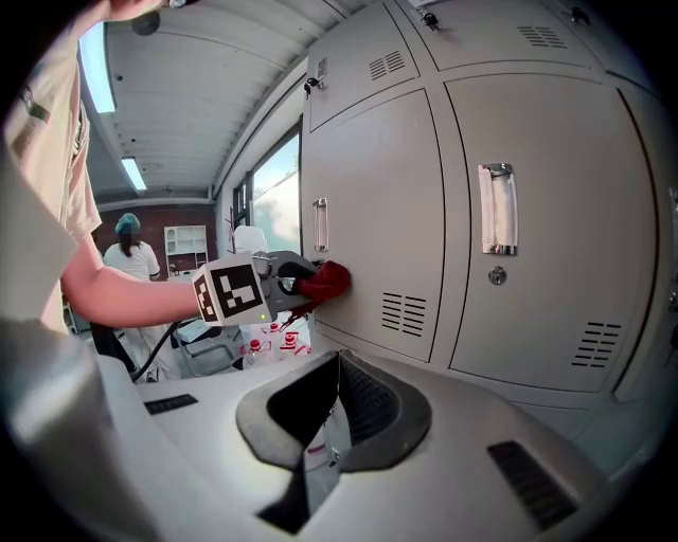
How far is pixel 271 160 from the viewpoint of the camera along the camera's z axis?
200.0 centimetres

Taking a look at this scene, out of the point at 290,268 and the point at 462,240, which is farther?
the point at 290,268

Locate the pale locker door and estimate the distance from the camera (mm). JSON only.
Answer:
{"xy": [380, 211], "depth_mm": 231}

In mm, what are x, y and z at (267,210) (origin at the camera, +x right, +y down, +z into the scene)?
(-1102, -917, 2228)

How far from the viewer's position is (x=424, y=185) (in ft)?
0.602

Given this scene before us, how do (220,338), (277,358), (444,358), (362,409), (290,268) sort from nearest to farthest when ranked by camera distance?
1. (362,409)
2. (444,358)
3. (290,268)
4. (277,358)
5. (220,338)

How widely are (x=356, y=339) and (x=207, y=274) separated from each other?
0.267m

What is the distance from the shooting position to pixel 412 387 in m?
0.062

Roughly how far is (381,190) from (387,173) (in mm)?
27

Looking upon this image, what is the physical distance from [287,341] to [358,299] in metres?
1.034

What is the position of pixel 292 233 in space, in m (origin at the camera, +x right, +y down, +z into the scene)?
(-0.563, -0.442, 1.842)

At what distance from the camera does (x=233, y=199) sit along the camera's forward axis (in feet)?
10.284

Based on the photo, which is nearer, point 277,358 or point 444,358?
point 444,358

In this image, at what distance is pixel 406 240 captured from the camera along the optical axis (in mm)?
214

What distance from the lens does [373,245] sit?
249mm

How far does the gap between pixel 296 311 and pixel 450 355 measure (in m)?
0.266

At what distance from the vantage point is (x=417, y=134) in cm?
17.2

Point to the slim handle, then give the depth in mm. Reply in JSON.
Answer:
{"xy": [319, 224], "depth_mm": 322}

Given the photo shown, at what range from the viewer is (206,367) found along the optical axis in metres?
1.388
